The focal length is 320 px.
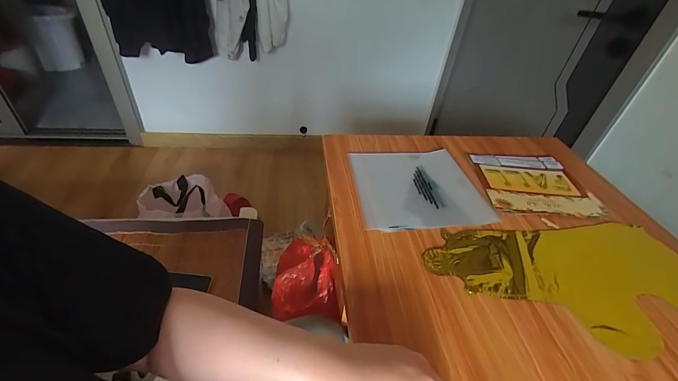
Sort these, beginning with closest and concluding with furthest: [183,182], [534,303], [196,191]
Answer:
[534,303] < [196,191] < [183,182]

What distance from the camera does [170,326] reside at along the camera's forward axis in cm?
33.4

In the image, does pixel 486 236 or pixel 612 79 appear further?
pixel 612 79

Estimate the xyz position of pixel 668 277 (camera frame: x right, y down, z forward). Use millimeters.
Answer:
(461, 122, 456)

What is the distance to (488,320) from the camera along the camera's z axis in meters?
0.388

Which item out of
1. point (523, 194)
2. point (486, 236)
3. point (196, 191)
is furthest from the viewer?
point (196, 191)

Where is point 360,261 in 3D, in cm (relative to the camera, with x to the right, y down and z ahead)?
(2.8, 9.5, 43.3)

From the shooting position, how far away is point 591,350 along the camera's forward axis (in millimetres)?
365

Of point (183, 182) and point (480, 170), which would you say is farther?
point (183, 182)

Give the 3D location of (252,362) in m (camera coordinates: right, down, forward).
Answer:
(-0.081, 0.160, 0.300)

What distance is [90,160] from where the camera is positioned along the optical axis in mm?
1816

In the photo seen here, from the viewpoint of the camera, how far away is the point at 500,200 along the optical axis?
55.1cm

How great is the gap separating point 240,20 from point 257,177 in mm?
873

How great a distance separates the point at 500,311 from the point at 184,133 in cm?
190.2

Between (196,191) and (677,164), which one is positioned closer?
(677,164)

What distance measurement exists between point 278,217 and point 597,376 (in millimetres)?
1733

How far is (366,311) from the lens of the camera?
0.386 m

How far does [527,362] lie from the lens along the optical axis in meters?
0.357

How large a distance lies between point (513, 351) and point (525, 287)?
10.3cm

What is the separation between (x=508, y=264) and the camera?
0.458 metres

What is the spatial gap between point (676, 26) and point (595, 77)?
0.676ft

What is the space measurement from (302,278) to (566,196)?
1.661 ft

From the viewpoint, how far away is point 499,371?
34.8 centimetres
